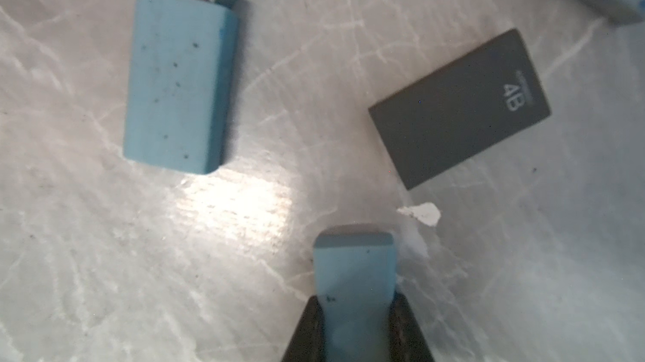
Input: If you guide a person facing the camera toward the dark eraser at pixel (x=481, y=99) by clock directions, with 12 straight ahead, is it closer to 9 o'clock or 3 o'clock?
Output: 9 o'clock.
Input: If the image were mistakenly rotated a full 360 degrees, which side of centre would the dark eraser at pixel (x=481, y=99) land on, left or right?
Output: Right.
